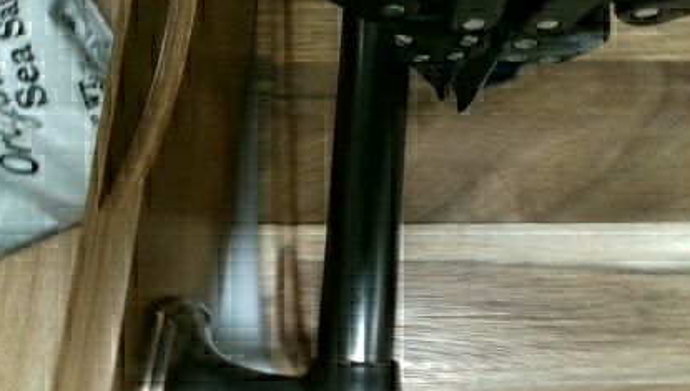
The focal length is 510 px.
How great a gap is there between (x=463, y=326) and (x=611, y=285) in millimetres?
64

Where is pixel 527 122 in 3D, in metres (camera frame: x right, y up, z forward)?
(0.080, 0.032, 0.222)

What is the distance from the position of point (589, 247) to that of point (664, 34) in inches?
4.18

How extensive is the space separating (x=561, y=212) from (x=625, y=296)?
43 mm

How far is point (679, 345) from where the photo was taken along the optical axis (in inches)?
8.16

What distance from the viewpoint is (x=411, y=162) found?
217 millimetres

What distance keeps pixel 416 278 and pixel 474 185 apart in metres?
0.047

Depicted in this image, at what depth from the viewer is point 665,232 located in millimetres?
215

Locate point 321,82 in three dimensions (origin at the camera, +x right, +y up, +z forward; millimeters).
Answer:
(-10, 49, 221)

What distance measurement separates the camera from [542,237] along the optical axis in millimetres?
214

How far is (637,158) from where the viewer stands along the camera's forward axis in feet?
0.723

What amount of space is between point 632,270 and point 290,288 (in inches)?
5.56

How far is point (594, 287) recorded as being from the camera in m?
0.211

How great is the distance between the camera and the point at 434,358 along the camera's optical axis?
0.205 metres

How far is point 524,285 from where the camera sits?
21.0cm

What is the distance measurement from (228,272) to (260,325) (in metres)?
0.024

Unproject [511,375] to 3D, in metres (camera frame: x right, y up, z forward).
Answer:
(0.066, -0.071, 0.204)

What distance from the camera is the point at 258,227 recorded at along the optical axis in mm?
209
